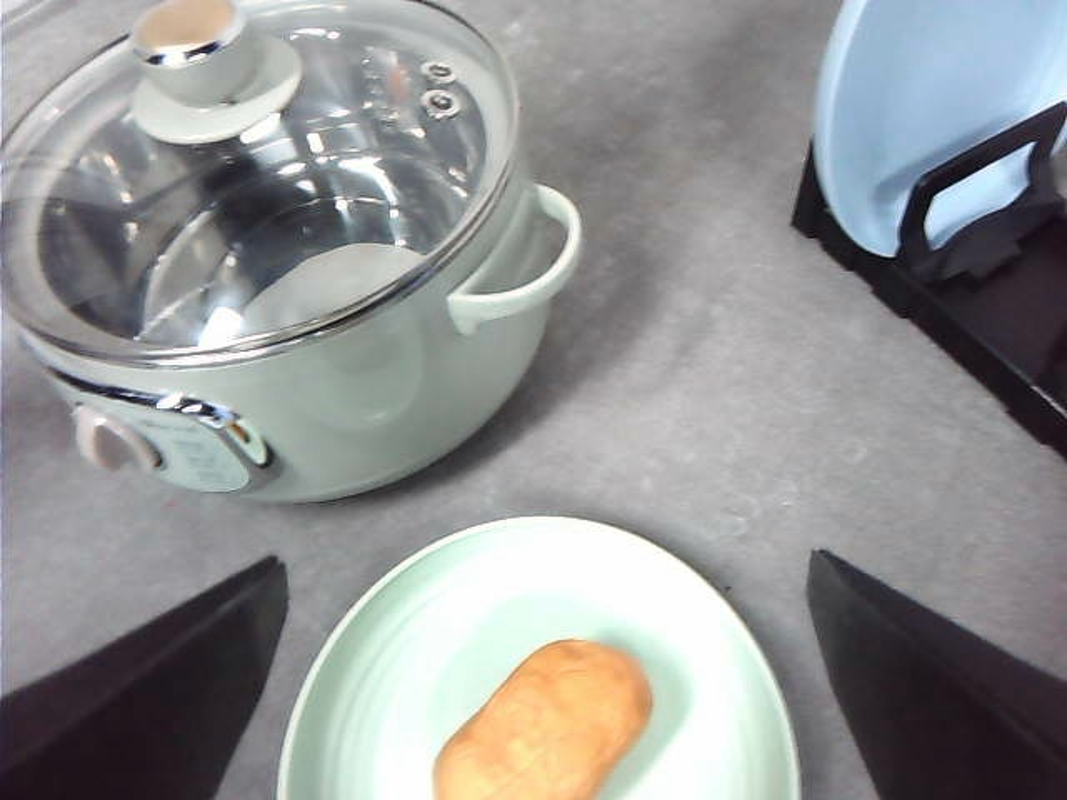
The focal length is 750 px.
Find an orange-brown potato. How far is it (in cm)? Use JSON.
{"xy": [542, 725], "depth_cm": 27.0}
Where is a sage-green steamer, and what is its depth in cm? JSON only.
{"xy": [385, 392], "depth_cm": 31.4}
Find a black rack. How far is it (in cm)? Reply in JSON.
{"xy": [1001, 319], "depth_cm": 40.7}
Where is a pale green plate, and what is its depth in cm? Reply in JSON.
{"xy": [419, 634], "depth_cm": 33.8}
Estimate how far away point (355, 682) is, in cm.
32.6
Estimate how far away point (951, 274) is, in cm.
41.2
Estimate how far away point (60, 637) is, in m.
0.364
